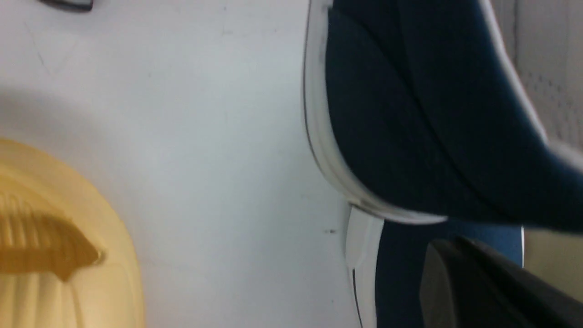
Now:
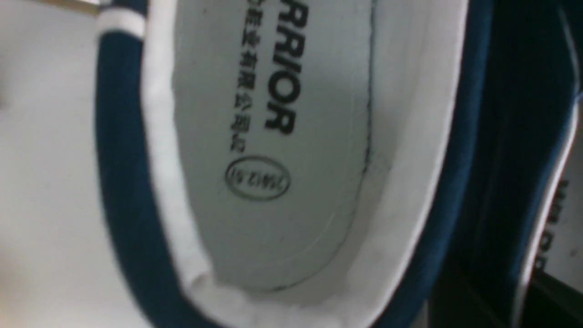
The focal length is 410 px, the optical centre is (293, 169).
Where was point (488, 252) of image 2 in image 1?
on the gripper
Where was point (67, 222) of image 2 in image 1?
[174, 117]
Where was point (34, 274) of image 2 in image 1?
[147, 168]
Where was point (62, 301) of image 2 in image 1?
[175, 193]
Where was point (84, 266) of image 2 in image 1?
[192, 159]
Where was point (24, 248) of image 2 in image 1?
[136, 142]
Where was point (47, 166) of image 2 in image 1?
[150, 63]
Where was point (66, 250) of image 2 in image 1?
[175, 144]
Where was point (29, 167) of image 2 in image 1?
[134, 63]
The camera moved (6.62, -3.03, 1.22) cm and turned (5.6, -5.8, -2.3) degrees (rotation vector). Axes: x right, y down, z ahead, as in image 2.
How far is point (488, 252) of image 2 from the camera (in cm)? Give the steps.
Same point in image 1: it moves with the camera, so can't triangulate
Estimated depth ≈ 9.2 cm
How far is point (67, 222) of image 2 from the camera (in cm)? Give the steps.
Same point in image 1: (174, 117)
Lens distortion: small
With the camera's turn undone = (174, 117) rotated by (-5.6, 5.8, 2.3) degrees = (220, 154)
Disparity in x = 220 - 67 = 153 px
Pixels from centre = 220 - 293 = -73 px
Depth = (focal length × move right - pixels from centre × move ahead) / disparity = (410 × 6.62 - (-73) × 1.22) / 153 = (2714.2 - (-89.06)) / 153 = 2803.26 / 153 = 18.3 cm
